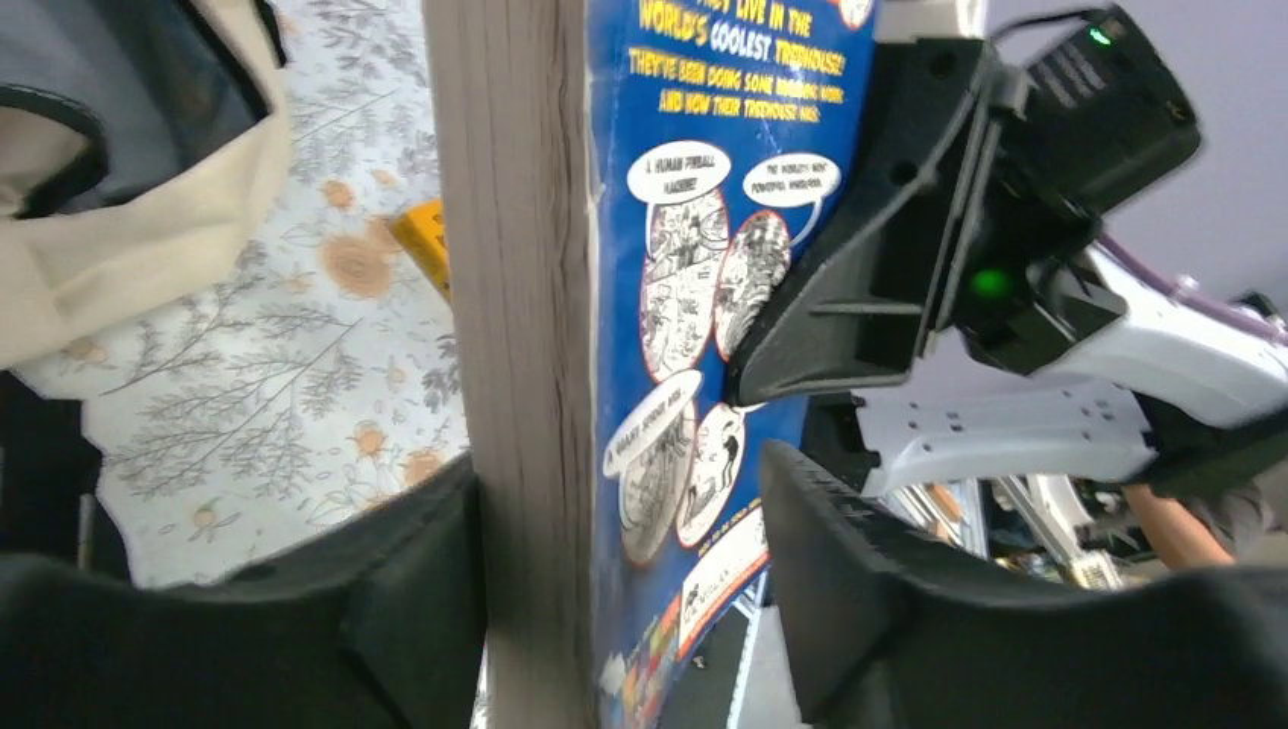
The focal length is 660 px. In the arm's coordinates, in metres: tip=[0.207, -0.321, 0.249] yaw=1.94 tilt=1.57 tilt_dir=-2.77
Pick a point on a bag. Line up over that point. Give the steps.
Bag: at (145, 128)
Spot straight below the gripper: (637, 453)
Error right in the image ≈ -0.155 m
Error up in the image ≈ 0.227 m
Image right, in the arm's axes = (cos(yaw), sin(yaw)) = (cos(1.94), sin(1.94)) = (-0.361, 0.933)
Image up, in the arm's axes = (-sin(yaw), cos(yaw)) = (-0.933, -0.361)
Move = error right · image right + error up · image up = -0.155 · (-0.361, 0.933) + 0.227 · (-0.933, -0.361) = (-0.156, -0.227) m
Target = tip + move = (0.207, -0.321) + (-0.156, -0.227) = (0.051, -0.548) m
Length of the move = √((-0.156)² + (-0.227)²) = 0.275 m
Lined up before moving (within 0.02 m)? 0.275 ≥ 0.02, so no
